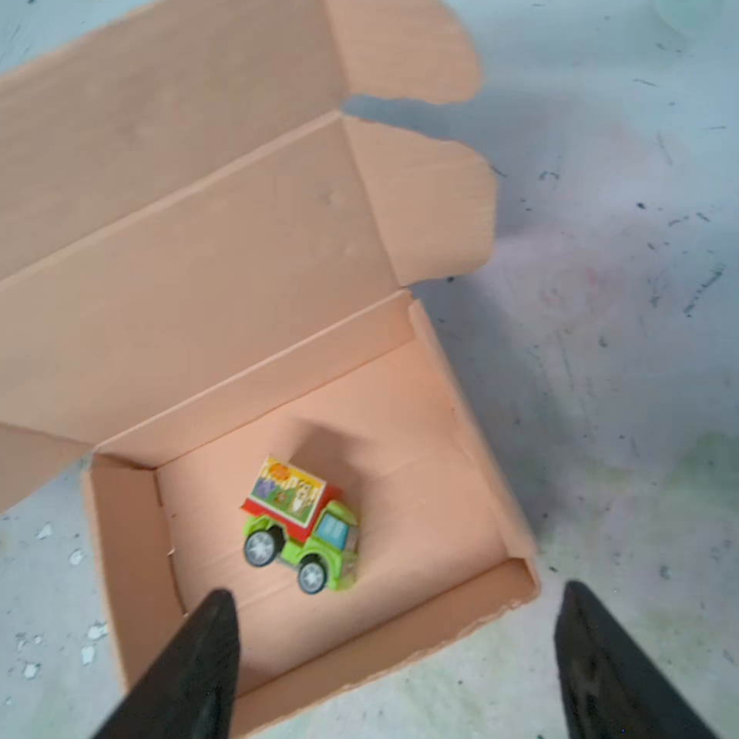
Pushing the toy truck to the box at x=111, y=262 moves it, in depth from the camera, closer
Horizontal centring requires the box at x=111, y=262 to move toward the right.
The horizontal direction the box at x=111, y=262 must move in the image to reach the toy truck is right.
